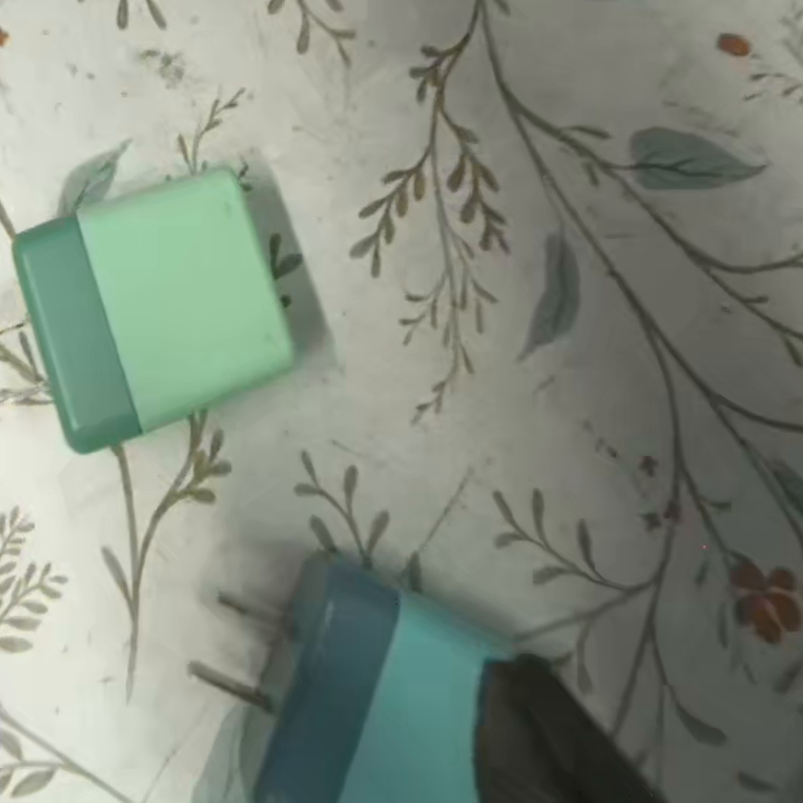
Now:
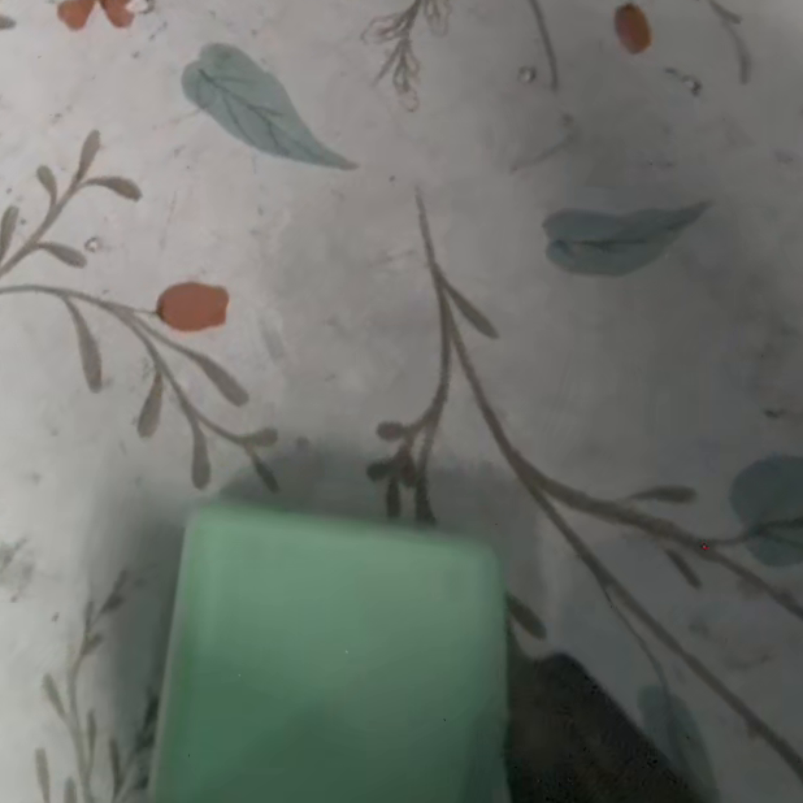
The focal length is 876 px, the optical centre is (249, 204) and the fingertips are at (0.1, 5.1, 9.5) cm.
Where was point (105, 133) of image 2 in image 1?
out of view
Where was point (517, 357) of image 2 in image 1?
[520, 30]
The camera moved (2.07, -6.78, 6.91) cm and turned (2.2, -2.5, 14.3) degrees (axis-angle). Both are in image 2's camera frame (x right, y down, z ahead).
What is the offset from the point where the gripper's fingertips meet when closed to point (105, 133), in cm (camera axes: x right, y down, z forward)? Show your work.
Same point in image 1: out of view, so can't triangulate
Estimated depth ~ 14.7 cm
Right of the camera = (x - centre x) * depth / focal length = (105 - 249) * 14.7 / 876 = -2.4 cm
Down from the camera = (y - centre y) * depth / focal length = (133 - 204) * 14.7 / 876 = -1.2 cm
Offset = (right, down, depth) - fingertips = (-2.4, -1.2, 14.7) - (0.1, 5.1, 9.5) = (-2.5, -6.3, 5.2) cm
If I closed now, would that point be between the fingertips? no
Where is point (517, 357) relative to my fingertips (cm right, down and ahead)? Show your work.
Same point in image 1: (520, 30)
Lens distortion: small
Without the rotation = (520, 30) rotated by (-2.2, 2.5, -14.3) degrees = (512, -4)
Shift in y = -4 - 357 = -361 px
Pixels from centre = -4 - 204 = -208 px
Depth = (focal length * move down - pixels from centre * move ahead) / shift = (876 * (-6.78) - (-208) * 6.91) / (-361) = (-5939.28 - (-1437.28)) / (-361) = -4502 / (-361) = 12.5 cm
Right of the camera = (x - centre x) * depth / focal length = (517 - 249) * 12.5 / 876 = 3.8 cm
Down from the camera = (y - centre y) * depth / focal length = (357 - 204) * 12.5 / 876 = 2.2 cm
Offset = (right, down, depth) - fingertips = (3.8, 2.2, 12.5) - (0.1, 5.1, 9.5) = (3.7, -2.9, 3.0) cm
If I closed now, would that point be between the fingertips? no
